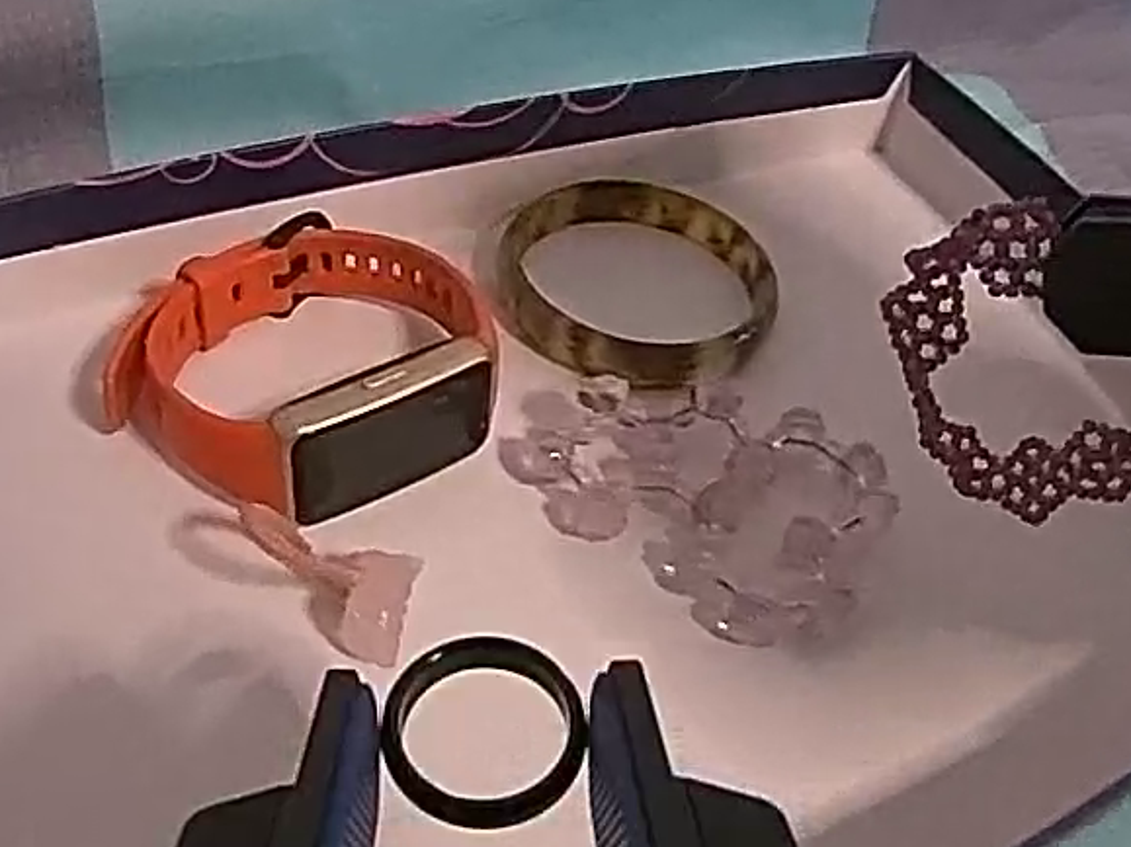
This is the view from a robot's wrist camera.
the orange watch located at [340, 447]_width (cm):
7
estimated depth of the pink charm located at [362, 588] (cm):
20
